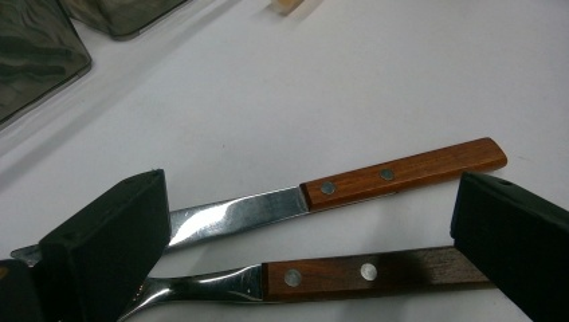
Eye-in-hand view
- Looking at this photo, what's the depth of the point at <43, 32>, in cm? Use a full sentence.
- Looking through the camera, the point at <43, 32> is about 13.9 centimetres away.
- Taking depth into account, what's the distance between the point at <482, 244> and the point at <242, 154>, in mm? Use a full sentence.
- Going straight from the point at <482, 244> to the point at <242, 154> covers 99 millimetres.
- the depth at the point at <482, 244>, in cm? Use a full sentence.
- The depth of the point at <482, 244> is 7.6 centimetres.
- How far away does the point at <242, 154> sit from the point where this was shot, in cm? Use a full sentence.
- The distance from the camera to the point at <242, 154> is 13.8 centimetres.
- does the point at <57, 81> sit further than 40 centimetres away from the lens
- No
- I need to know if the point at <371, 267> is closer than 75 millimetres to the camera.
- No
